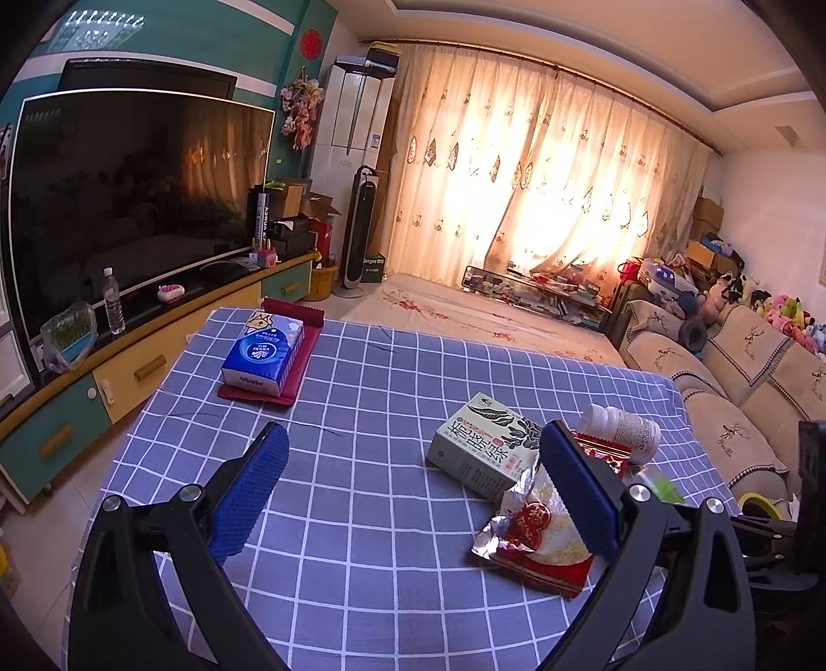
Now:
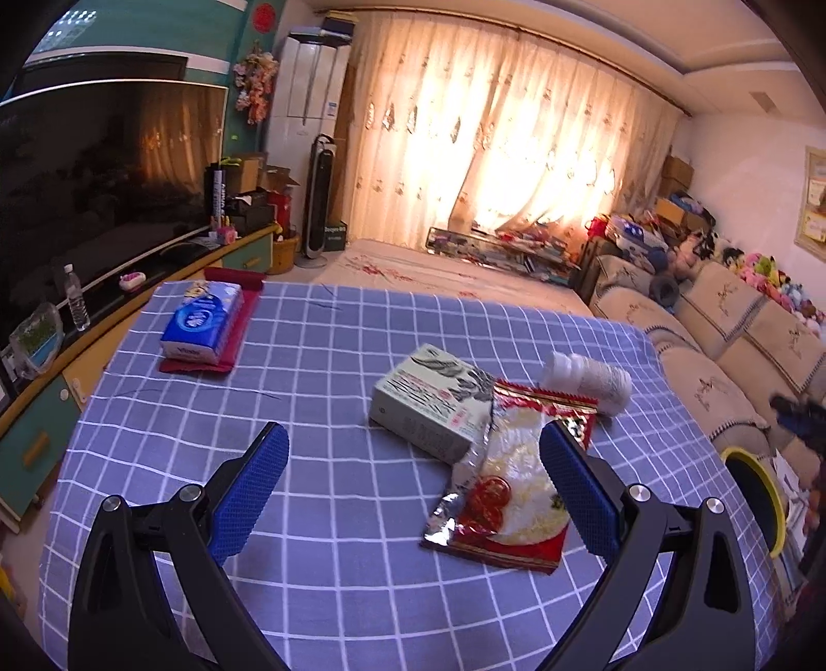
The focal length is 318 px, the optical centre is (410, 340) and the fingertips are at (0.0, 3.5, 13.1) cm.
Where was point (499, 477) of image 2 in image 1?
[542, 503]
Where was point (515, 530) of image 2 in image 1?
[551, 551]
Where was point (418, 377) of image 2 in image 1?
[475, 425]
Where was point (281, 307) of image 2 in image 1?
[340, 346]
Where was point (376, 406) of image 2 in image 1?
[435, 450]
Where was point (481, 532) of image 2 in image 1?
[522, 550]
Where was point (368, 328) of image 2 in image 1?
[423, 373]
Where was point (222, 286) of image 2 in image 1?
[286, 321]
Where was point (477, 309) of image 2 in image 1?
[523, 360]
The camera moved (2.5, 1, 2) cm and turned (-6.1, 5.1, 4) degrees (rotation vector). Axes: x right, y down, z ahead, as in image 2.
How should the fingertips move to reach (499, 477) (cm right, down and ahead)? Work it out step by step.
Same point in image 1: (542, 503)
Lens distortion: too large to triangulate
Depth by eye ≈ 15.2 cm
Right of the camera ≈ 4.7 cm
Down from the camera ≈ 7.2 cm
From the fingertips = (right, down, depth) - fingertips = (4.7, 7.2, 15.2) - (0.0, 3.5, 13.1) = (4.7, 3.7, 2.1) cm
Between the fingers? no
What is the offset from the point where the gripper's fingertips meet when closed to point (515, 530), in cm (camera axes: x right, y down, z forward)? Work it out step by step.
Same point in image 1: (551, 551)
Lens distortion: too large to triangulate
Depth by eye ≈ 13.9 cm
Right of the camera ≈ 5.5 cm
Down from the camera ≈ 10.0 cm
From the fingertips = (right, down, depth) - fingertips = (5.5, 10.0, 13.9) - (0.0, 3.5, 13.1) = (5.5, 6.5, 0.8) cm
Between the fingers? no
